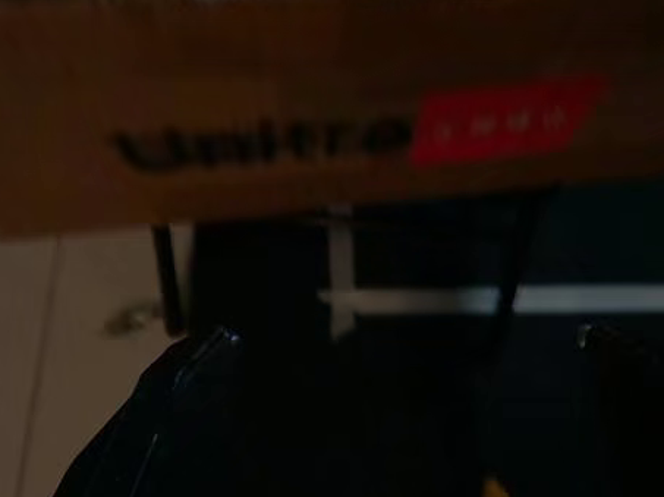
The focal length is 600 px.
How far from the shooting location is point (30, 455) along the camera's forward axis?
0.717 meters

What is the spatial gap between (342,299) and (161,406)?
0.714m

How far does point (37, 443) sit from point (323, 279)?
0.397 metres

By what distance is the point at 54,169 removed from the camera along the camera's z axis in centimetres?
28.7

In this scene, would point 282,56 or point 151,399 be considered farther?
point 282,56

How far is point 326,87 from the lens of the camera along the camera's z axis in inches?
10.03

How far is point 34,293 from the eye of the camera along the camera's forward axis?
79.5 cm

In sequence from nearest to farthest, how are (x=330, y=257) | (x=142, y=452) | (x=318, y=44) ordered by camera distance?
(x=142, y=452)
(x=318, y=44)
(x=330, y=257)

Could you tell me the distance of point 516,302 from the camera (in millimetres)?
788

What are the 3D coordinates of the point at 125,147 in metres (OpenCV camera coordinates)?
(-0.093, -0.046, 0.277)

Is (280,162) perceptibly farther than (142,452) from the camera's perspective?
Yes

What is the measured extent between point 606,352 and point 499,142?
238mm

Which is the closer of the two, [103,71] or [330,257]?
[103,71]

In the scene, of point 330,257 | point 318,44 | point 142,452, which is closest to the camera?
point 142,452

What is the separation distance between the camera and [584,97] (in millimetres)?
289

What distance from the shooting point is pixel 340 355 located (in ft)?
2.483

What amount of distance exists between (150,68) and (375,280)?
0.596 metres

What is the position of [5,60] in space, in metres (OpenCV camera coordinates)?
(-0.115, -0.066, 0.219)

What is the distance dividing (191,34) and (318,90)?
59 mm

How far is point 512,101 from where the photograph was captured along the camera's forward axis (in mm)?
284

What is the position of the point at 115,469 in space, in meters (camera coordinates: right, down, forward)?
(-0.024, 0.025, 0.068)

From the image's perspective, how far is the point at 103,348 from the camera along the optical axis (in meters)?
0.767

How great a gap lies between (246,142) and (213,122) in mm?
23
